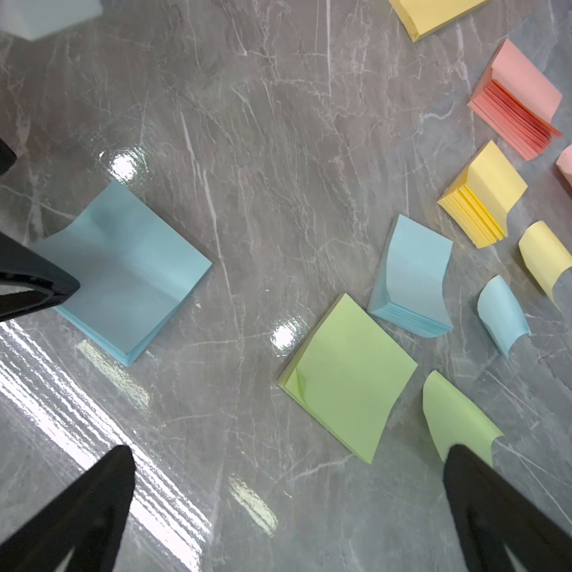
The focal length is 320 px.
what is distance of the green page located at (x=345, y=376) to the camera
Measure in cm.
22 centimeters
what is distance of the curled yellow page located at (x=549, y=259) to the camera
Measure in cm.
29 centimeters
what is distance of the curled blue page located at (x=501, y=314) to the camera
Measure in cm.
27 centimeters
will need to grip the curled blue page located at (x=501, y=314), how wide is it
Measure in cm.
3 centimeters
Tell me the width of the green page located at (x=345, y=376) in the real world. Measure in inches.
3 inches
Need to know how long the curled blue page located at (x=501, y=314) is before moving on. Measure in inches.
2 inches
